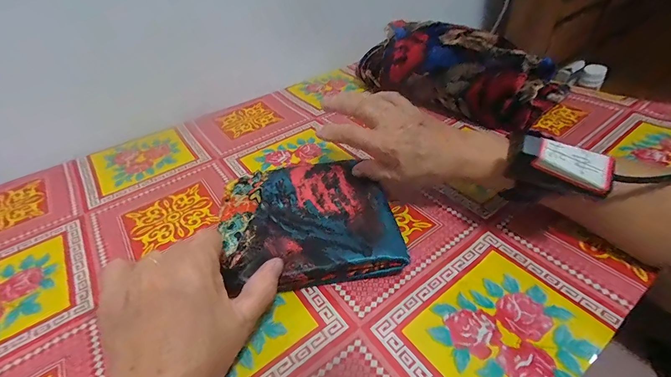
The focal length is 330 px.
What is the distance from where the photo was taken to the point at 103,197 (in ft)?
1.30

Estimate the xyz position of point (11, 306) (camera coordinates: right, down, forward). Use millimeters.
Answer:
(-285, 103, 289)

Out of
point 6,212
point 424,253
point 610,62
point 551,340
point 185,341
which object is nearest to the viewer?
point 185,341

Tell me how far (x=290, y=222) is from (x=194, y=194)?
0.15 meters

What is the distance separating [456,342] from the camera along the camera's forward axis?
0.791 ft

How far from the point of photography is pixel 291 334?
25.7cm

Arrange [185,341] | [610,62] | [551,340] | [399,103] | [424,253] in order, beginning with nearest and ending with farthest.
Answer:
[185,341], [551,340], [424,253], [399,103], [610,62]

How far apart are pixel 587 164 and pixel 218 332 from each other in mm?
278

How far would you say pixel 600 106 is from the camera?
0.46 meters

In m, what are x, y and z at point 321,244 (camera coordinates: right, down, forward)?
(-0.012, 0.049, 0.286)

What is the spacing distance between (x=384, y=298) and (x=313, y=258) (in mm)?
67

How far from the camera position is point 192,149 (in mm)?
463

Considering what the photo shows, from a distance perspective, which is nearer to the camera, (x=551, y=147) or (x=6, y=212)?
(x=551, y=147)

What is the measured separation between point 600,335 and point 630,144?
265 millimetres

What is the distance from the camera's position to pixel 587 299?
9.99 inches

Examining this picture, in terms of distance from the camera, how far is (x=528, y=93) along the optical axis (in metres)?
0.42

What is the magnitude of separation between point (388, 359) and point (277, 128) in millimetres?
355

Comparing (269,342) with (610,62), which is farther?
(610,62)

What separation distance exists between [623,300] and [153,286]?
0.34 metres

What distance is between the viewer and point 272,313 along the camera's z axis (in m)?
0.27

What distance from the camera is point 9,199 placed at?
40.0 centimetres

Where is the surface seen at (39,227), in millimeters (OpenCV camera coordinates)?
(-328, 44, 364)

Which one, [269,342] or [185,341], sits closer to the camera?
[185,341]
